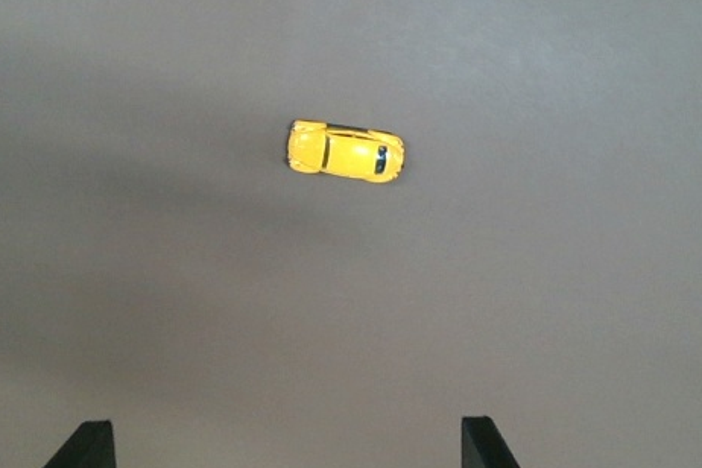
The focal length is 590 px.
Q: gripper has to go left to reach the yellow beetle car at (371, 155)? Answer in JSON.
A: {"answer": false}
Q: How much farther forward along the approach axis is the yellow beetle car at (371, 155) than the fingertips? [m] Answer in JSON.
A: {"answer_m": 0.358}
